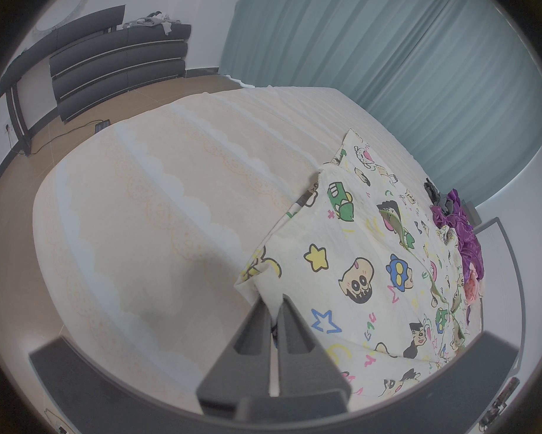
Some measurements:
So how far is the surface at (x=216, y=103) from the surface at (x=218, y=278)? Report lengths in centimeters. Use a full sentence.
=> The actual distance between the surface at (x=216, y=103) and the surface at (x=218, y=278) is close to 23.5 centimeters.
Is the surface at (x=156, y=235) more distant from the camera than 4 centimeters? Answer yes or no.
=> yes
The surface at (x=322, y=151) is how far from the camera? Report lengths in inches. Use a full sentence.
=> The surface at (x=322, y=151) is at a depth of 8.6 inches.
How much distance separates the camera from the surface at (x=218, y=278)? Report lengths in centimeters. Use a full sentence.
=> The depth of the surface at (x=218, y=278) is 8.4 centimeters.
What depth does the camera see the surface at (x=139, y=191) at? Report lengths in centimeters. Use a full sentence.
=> From the viewpoint of this photo, the surface at (x=139, y=191) is 8.8 centimeters away.
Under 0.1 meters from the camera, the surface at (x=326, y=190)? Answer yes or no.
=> no
